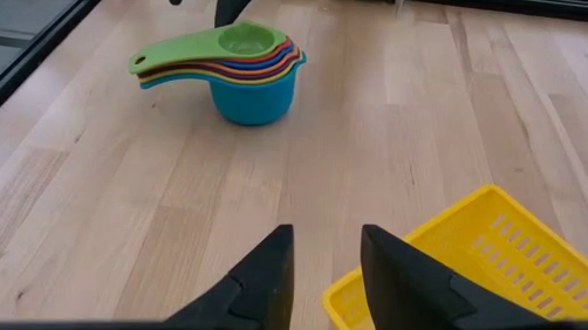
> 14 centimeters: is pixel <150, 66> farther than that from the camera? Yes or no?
yes
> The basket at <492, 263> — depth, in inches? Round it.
10 inches
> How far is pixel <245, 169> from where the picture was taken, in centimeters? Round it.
32 centimeters
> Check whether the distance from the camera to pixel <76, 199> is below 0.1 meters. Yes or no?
no
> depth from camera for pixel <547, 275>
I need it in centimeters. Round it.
24 centimeters
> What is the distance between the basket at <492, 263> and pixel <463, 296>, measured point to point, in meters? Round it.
0.24 meters
